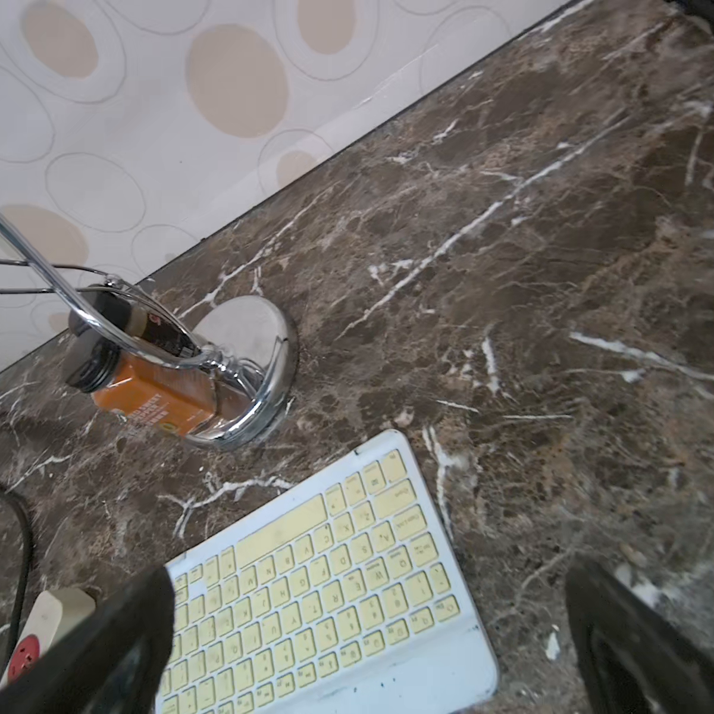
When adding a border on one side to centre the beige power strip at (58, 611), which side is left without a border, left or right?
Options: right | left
right
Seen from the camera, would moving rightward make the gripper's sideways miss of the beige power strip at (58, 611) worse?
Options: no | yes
yes
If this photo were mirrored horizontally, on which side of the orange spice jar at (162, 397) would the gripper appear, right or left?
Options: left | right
left
